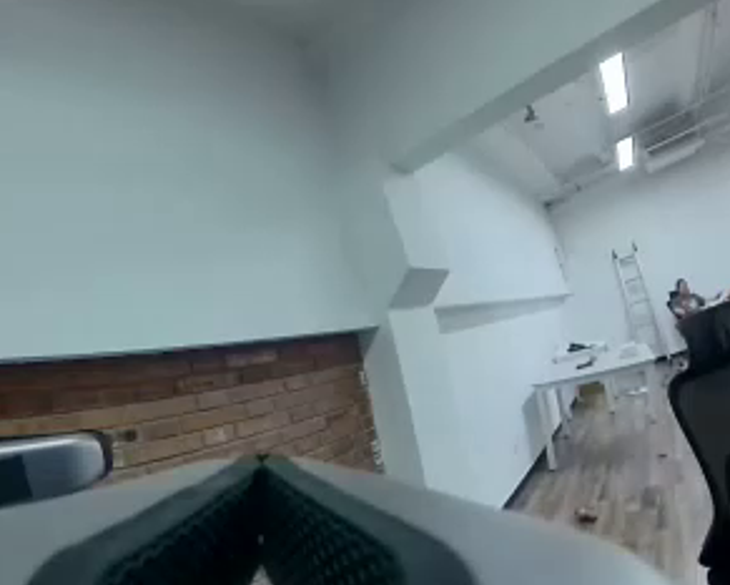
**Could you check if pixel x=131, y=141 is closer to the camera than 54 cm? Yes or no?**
no

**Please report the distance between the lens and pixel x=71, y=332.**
Pixel x=71, y=332 lies at roughly 74 cm from the camera.

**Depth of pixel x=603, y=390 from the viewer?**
Pixel x=603, y=390 has a depth from the camera of 567 cm.

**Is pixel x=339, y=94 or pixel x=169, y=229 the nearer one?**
Looking at pixel x=339, y=94 and pixel x=169, y=229, the camera sits closer to pixel x=169, y=229.

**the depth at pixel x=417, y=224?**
By my estimate, pixel x=417, y=224 is 189 cm from the camera.

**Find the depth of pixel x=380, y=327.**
By my estimate, pixel x=380, y=327 is 179 cm from the camera.

